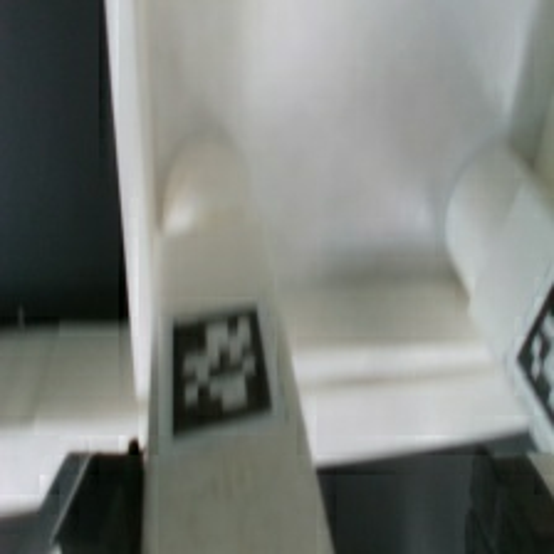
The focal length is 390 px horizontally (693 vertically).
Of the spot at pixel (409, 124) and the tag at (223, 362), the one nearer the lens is the tag at (223, 362).
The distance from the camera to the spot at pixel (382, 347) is 15.4 cm.
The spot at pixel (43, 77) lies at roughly 12.7 cm from the camera.
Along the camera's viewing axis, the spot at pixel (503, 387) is 17.3 cm out.
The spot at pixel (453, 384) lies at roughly 16.5 cm from the camera.
